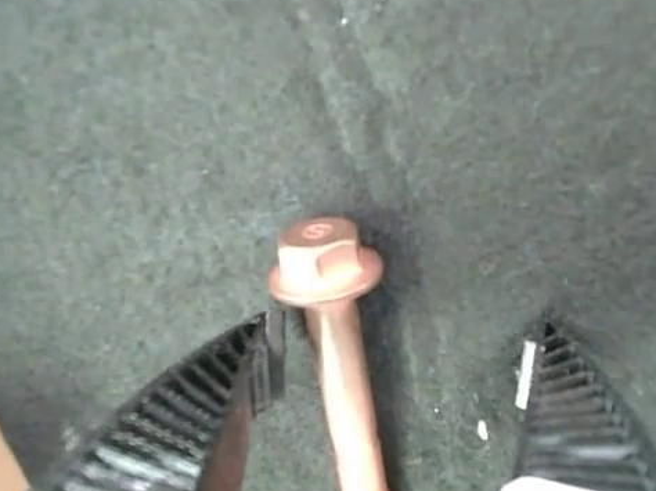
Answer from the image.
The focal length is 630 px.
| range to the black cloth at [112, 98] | 13 cm. |
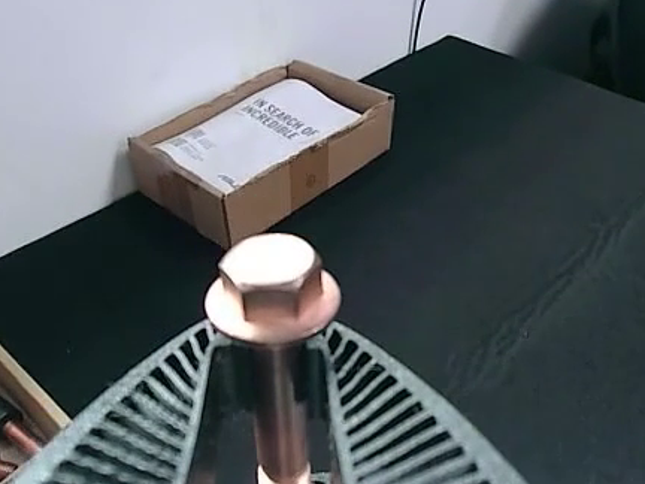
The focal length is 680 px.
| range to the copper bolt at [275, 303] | 11 cm. |
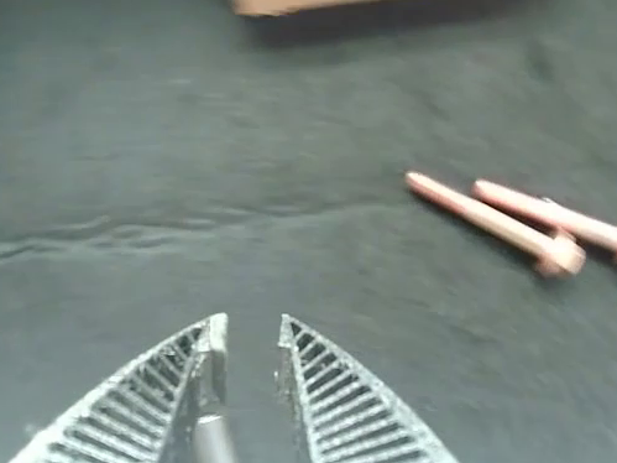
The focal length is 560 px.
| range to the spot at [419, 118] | 26 cm. |
